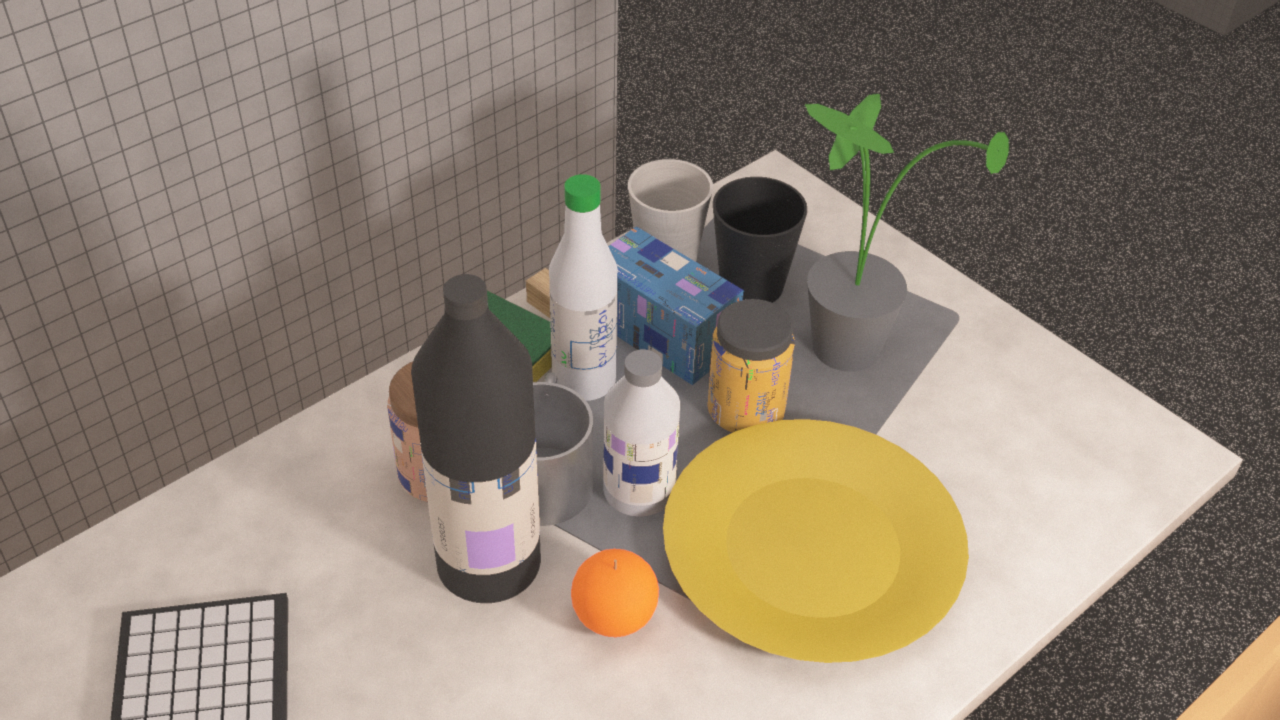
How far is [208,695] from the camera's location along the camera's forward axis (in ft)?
3.611

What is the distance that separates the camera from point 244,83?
4.722 feet

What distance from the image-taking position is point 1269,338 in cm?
259.7

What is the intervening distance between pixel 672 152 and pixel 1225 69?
127.9 centimetres

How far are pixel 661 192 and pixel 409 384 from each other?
38.7 cm

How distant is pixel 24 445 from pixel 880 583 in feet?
2.963

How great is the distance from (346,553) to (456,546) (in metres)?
0.132

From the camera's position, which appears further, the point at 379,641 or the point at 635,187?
the point at 635,187

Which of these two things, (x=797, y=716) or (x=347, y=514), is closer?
(x=797, y=716)

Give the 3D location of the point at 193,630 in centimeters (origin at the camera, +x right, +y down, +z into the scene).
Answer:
(-35.4, 21.4, 114.1)

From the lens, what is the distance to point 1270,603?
86.18 inches

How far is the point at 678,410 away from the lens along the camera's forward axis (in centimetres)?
118.8

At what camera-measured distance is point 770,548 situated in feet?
4.014

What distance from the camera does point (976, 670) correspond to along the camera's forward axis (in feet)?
3.775

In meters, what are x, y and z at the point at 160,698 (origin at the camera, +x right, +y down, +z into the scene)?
(-0.365, 0.258, 1.098)

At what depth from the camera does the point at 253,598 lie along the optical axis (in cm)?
116.7

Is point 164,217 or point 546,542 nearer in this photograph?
point 546,542
